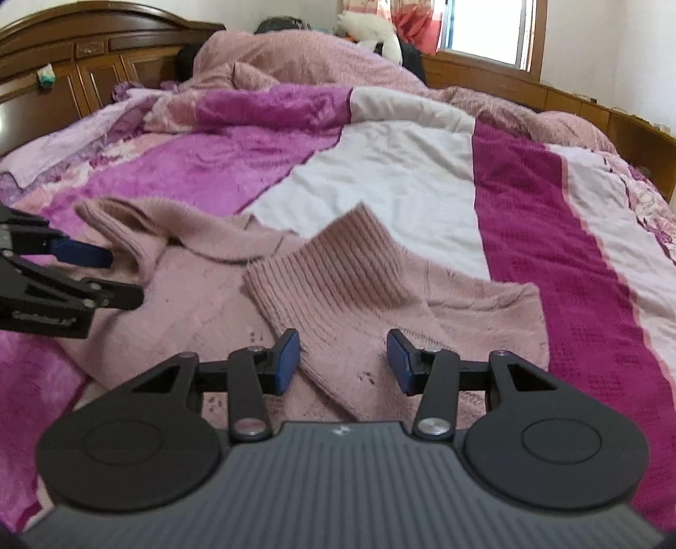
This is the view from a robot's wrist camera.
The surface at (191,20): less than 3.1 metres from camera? yes
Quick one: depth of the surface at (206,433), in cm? 5.1 centimetres
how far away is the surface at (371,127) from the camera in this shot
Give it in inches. 24.2 inches
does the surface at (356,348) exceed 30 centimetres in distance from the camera no
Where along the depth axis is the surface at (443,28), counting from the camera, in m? 1.973 metres
